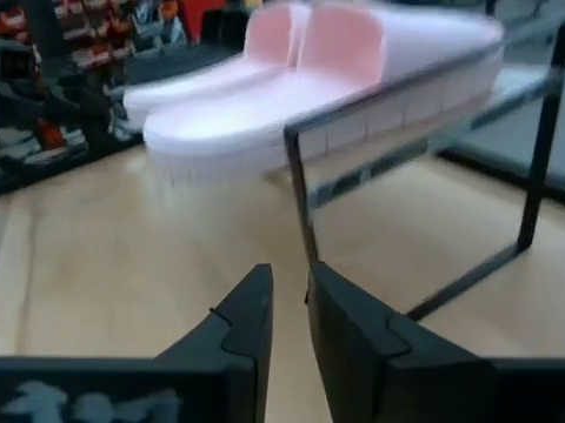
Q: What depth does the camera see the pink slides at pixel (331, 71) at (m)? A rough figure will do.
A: 0.26 m.
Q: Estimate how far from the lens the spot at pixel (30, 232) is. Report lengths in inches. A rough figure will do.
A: 19 in.
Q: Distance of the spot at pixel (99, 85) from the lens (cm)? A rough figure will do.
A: 63 cm.
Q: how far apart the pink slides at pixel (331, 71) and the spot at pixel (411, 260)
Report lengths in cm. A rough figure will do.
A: 18 cm.
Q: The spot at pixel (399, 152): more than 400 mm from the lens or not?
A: No.
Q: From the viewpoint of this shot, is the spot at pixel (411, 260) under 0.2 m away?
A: No.
